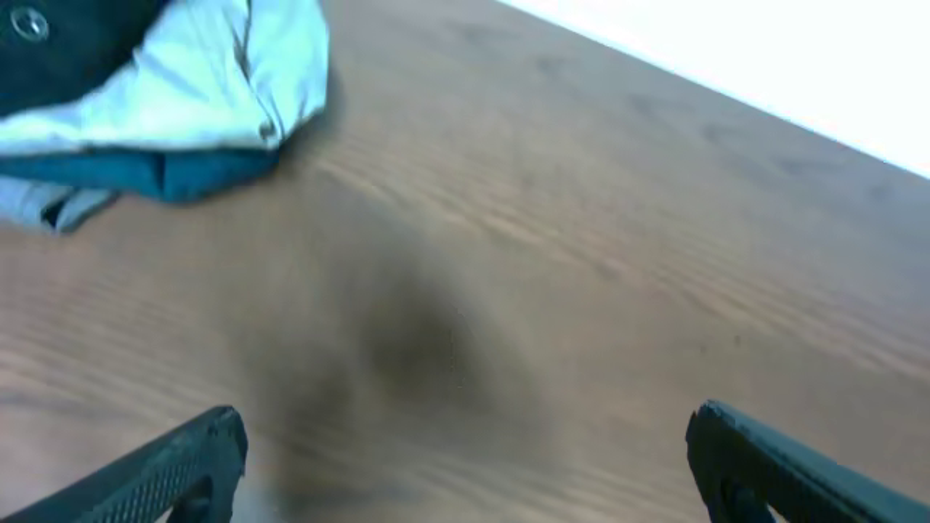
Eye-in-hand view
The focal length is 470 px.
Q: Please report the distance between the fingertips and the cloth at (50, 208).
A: 28.1 cm.
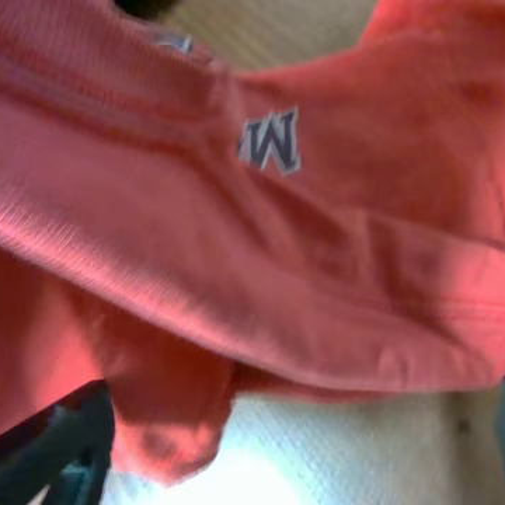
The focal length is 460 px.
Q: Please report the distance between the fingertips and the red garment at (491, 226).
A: 12.6 cm.
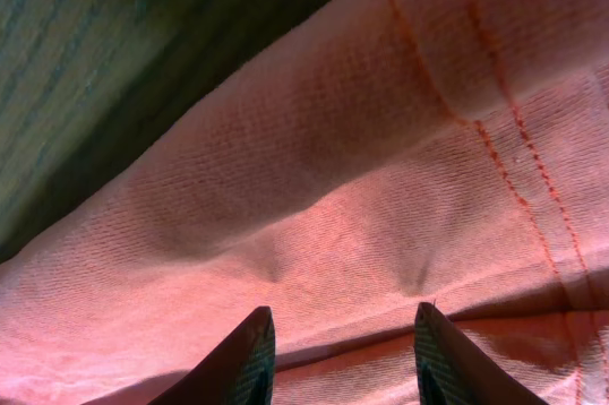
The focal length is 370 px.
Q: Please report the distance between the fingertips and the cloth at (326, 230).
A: 2.8 cm.
